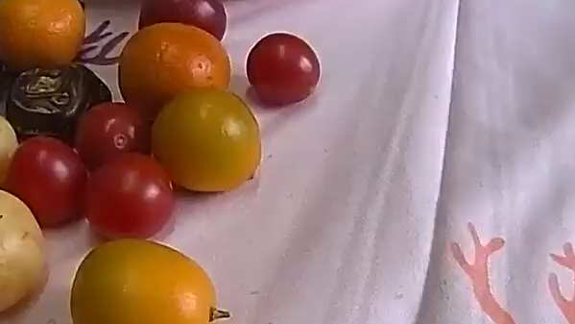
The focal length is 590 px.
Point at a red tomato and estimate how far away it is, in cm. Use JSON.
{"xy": [130, 197], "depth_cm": 18.5}
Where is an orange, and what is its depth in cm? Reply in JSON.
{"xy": [34, 23], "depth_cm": 23.6}
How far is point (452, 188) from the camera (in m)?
0.213
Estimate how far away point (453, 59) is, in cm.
27.3
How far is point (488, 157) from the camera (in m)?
0.224
